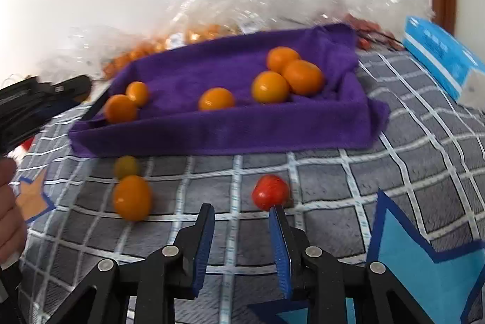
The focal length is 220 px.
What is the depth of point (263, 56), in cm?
28.9
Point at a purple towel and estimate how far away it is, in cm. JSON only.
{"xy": [337, 118], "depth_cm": 14.7}
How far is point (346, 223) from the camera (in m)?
0.118
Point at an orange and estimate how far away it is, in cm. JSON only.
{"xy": [133, 193], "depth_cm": 14.2}
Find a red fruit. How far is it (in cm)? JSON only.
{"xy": [271, 191], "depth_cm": 12.9}
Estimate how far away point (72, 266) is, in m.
0.122
